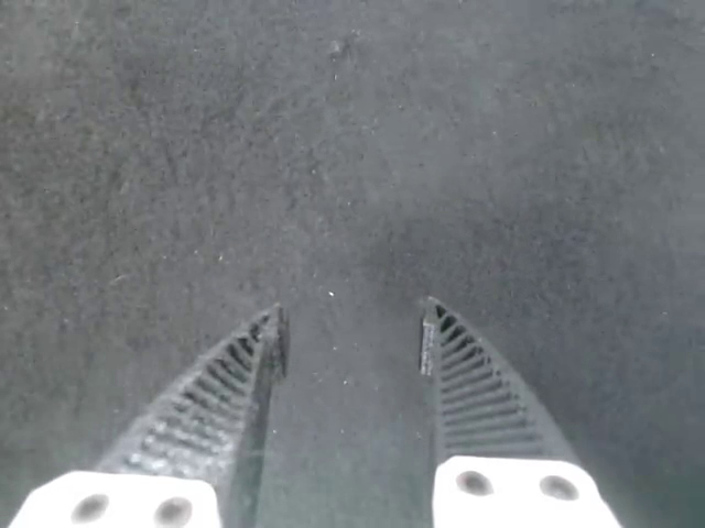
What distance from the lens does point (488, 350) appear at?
109 millimetres

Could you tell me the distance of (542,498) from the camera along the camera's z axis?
0.07 metres

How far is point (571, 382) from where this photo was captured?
0.541 ft

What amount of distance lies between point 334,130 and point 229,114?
38 millimetres

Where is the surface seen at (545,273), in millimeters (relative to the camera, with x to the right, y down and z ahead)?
(67, 5, 169)

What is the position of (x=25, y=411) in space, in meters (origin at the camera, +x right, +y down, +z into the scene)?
(-0.108, 0.052, 0.170)

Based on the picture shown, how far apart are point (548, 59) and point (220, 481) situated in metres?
0.17

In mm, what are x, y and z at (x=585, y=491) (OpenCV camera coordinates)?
(36, 35, 76)

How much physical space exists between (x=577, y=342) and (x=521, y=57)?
0.332 ft

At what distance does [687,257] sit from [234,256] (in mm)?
154

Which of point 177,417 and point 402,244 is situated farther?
point 402,244

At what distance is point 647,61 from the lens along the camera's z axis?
0.581 ft

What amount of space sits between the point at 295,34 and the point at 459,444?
15.4 centimetres

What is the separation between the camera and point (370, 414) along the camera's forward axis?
0.545 feet

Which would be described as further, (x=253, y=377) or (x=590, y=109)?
(x=590, y=109)

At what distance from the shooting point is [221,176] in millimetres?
177

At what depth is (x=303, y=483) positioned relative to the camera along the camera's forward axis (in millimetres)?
164

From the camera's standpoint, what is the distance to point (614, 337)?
0.17 meters

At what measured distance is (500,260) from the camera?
0.559 feet

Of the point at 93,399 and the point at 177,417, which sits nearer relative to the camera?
the point at 177,417

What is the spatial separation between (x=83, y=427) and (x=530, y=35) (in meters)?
0.21
